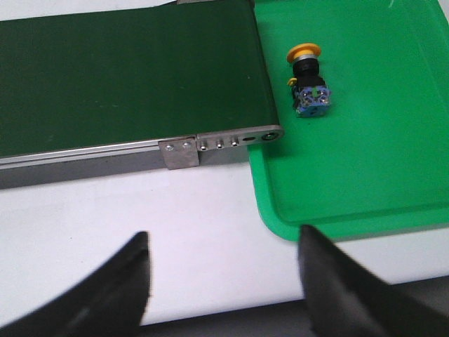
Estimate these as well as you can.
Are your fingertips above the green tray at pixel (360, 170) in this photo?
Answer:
No
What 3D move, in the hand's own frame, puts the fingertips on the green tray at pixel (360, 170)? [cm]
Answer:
14.2 cm to the right, then 6.8 cm down, then 24.4 cm forward
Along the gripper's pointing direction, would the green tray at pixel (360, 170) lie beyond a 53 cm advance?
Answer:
No
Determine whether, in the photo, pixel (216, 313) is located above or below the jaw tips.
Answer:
Below
